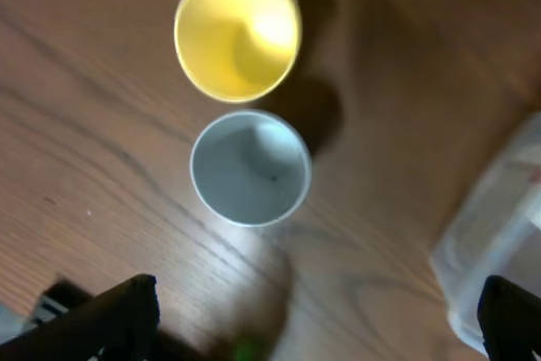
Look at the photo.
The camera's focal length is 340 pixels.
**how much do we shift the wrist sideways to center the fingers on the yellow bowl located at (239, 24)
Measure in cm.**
6.0 cm to the left

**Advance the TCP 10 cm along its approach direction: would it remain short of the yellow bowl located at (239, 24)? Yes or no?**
Yes

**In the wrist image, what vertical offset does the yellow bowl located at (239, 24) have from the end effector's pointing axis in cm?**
6.1 cm up

